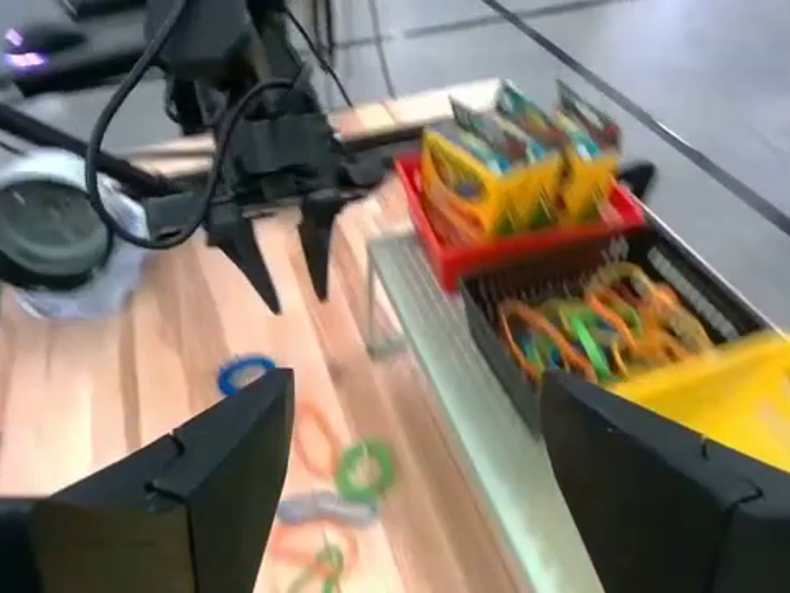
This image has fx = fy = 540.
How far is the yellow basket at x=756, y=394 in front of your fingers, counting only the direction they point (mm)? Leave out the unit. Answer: 179
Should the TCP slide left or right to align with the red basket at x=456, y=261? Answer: right
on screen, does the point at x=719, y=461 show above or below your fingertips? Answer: below
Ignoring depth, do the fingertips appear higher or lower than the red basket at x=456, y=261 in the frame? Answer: lower
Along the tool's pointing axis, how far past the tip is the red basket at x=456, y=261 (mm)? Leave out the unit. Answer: 246
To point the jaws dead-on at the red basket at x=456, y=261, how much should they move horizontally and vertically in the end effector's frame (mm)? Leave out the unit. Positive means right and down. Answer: +47, +45
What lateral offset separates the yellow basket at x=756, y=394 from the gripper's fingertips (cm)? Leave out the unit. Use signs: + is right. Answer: +21.8
